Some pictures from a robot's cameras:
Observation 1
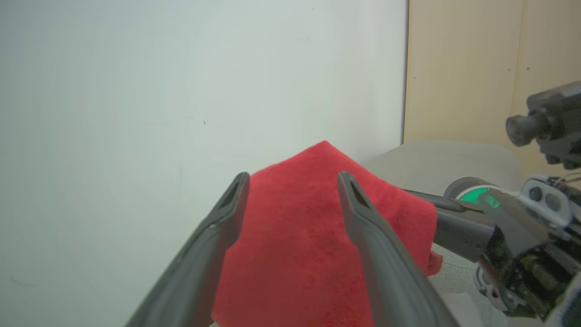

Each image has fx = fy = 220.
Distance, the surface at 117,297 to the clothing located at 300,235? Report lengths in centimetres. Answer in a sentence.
distance from the surface at 117,297 to the clothing located at 300,235 is roughly 54.6 cm
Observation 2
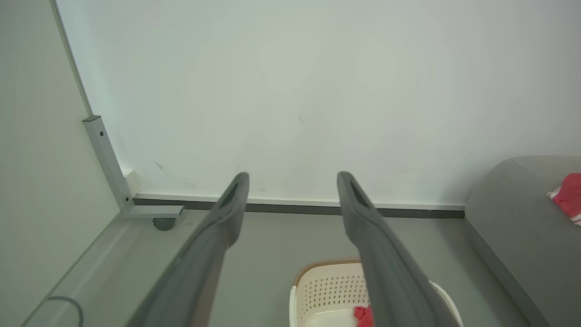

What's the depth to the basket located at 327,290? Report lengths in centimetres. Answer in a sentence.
The distance from the camera to the basket located at 327,290 is 49.2 cm.
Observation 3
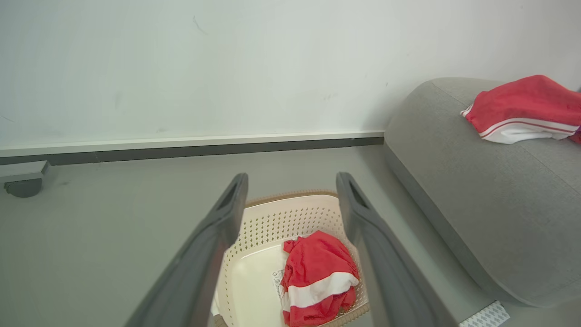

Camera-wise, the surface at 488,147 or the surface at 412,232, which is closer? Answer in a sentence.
Of the surface at 488,147 and the surface at 412,232, the lower depth value goes to the surface at 488,147.
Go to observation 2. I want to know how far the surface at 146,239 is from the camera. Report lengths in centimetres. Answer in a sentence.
Along the camera's viewing axis, the surface at 146,239 is 64.2 cm out.
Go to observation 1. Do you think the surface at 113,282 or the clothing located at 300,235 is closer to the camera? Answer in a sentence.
Of the clothing located at 300,235 and the surface at 113,282, the one nearer the lens is the clothing located at 300,235.
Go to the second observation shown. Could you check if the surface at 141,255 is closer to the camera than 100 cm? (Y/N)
Y
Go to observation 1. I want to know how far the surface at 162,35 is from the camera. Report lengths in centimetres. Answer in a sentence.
The distance from the camera to the surface at 162,35 comes out to 47.0 cm.
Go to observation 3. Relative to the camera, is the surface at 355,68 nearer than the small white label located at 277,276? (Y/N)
N
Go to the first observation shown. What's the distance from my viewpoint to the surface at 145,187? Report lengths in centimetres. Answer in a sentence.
The distance from the camera to the surface at 145,187 comes out to 48.2 cm.
